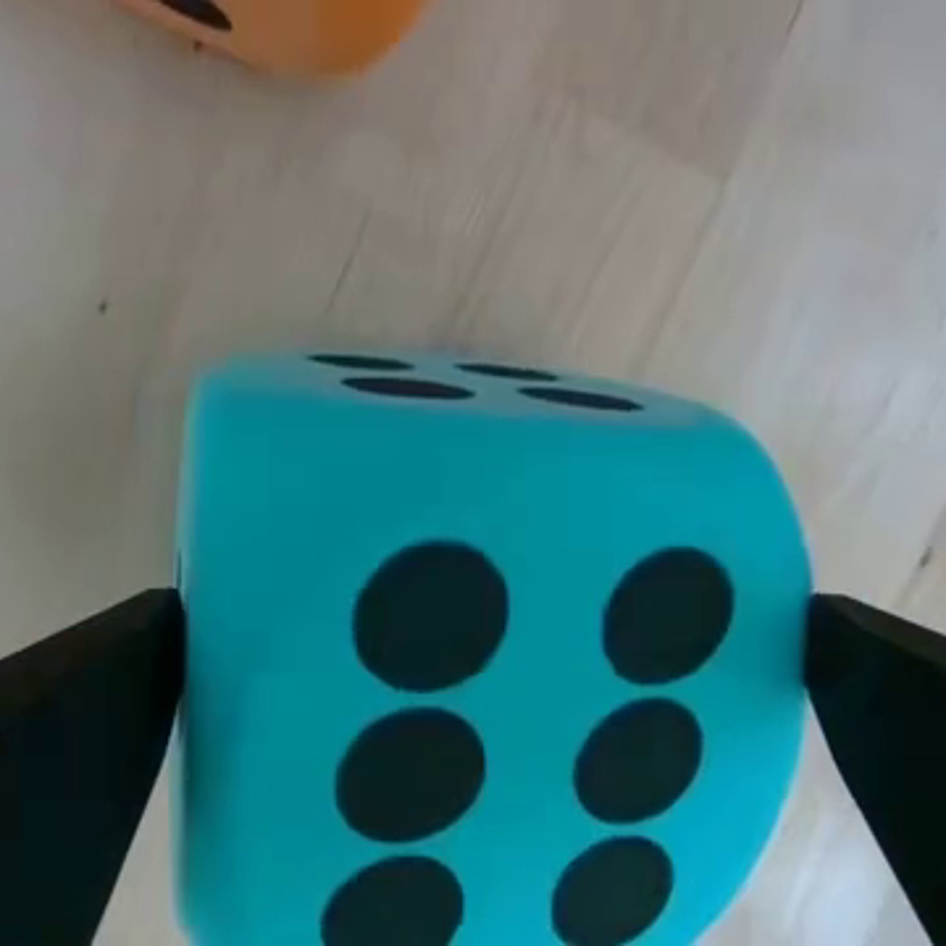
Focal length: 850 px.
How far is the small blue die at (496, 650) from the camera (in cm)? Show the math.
Physical size ≈ 7.5 cm
Opposite edges: (190, 650), (800, 650)
Size in pixels = 800 − 190 = 610 px
Depth = focal length × physical size ÷ size in pixels = 850 × 7.5 ÷ 610 = 10.5 cm
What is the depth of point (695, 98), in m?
0.19
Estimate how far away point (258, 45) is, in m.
0.15
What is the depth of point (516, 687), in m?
0.10
